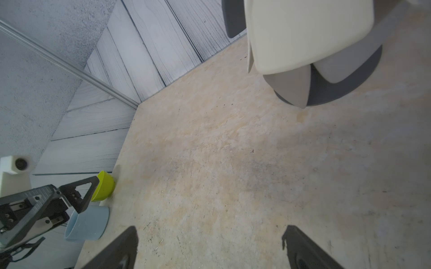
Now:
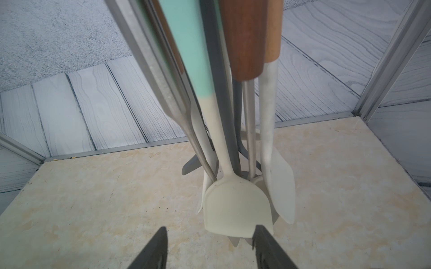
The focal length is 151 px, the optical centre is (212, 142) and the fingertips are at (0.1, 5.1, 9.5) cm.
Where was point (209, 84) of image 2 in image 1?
out of view
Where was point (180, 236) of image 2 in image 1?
[239, 123]
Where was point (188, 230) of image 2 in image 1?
[246, 116]
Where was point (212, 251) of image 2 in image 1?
[275, 127]
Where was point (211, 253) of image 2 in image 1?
[274, 129]
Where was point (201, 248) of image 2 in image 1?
[261, 127]
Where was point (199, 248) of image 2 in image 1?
[259, 128]
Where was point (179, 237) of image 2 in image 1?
[237, 124]
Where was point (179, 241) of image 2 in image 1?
[238, 126]
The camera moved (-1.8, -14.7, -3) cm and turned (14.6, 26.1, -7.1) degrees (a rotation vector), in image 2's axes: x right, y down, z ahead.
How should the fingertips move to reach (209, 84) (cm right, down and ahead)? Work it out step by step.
Match in image 1: out of view, so can't triangulate
Estimated depth ≈ 8.0 cm
Right of the camera ≈ -0.2 cm
Down from the camera ≈ -2.9 cm
Offset = (right, down, depth) − fingertips = (-0.2, -2.9, 8.0) − (0.1, 5.1, 9.5) = (-0.3, -8.0, -1.5) cm
Between the fingers? no
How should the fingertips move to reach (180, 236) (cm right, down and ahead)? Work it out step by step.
Match in image 1: (239, 123)
Lens distortion: small, but non-square pixels can throw off triangulation
Estimated depth ≈ 31.9 cm
Right of the camera ≈ -6.8 cm
Down from the camera ≈ 18.4 cm
Offset = (right, down, depth) − fingertips = (-6.8, 18.4, 31.9) − (0.1, 5.1, 9.5) = (-6.9, 13.3, 22.4) cm
Between the fingers? no
